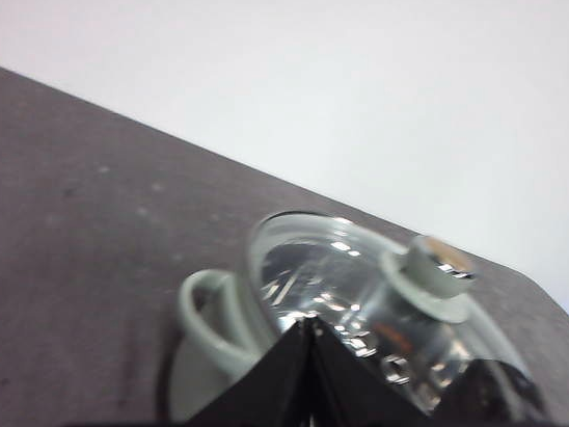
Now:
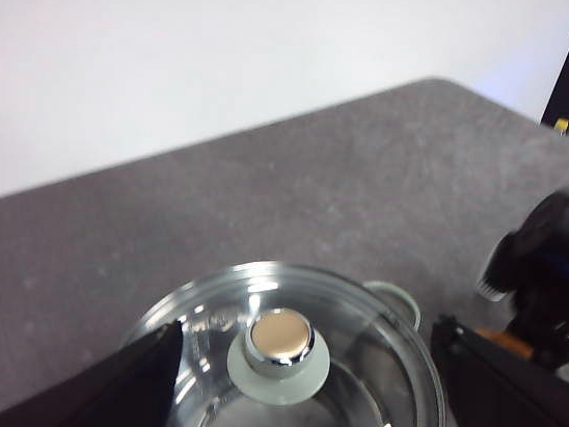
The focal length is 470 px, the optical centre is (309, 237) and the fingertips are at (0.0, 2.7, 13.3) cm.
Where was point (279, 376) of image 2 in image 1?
[430, 285]
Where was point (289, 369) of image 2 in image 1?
[446, 279]
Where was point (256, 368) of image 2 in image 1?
[412, 268]
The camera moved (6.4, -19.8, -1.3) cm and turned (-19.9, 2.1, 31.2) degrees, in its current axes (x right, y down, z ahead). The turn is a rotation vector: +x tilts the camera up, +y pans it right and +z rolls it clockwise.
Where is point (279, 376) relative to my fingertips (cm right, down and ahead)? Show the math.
In image 1: (430, 285)
Lens distortion: small
Without the rotation = (430, 285) rotated by (19.9, -2.1, -31.2) degrees = (381, 59)
Parallax in y = 59 − 376 = -317 px
Pixels from centre = 59 − 237 = -178 px
Depth = (focal length × move down − pixels from centre × move ahead) / parallax = (470 × (-19.8) − (-178) × (-1.3)) / (-317) = (-9306 − 231.4) / (-317) = -9537.4 / (-317) = 30.1 cm
Right of the camera = (x − centre x) × depth / focal length = (279 − 309) × 30.1 / 470 = -1.9 cm
Down from the camera = (y − centre y) × depth / focal length = (376 − 237) × 30.1 / 470 = 8.9 cm
Offset = (right, down, depth) − fingertips = (-1.9, 8.9, 30.1) − (0.0, 2.7, 13.3) = (-1.9, 6.2, 16.8) cm
Between the fingers? no
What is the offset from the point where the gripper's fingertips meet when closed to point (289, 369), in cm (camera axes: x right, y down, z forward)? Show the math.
In image 1: (446, 279)
Lens distortion: small
Without the rotation = (446, 279) rotated by (19.9, -2.1, -31.2) degrees = (392, 44)
Parallax in y = 44 − 369 = -325 px
Pixels from centre = 44 − 237 = -193 px
Depth = (focal length × move down − pixels from centre × move ahead) / parallax = (470 × (-19.8) − (-193) × (-1.3)) / (-325) = (-9306 − 250.9) / (-325) = -9556.9 / (-325) = 29.4 cm
Right of the camera = (x − centre x) × depth / focal length = (289 − 309) × 29.4 / 470 = -1.3 cm
Down from the camera = (y − centre y) × depth / focal length = (369 − 237) × 29.4 / 470 = 8.3 cm
Offset = (right, down, depth) − fingertips = (-1.3, 8.3, 29.4) − (0.0, 2.7, 13.3) = (-1.3, 5.6, 16.1) cm
Between the fingers? no
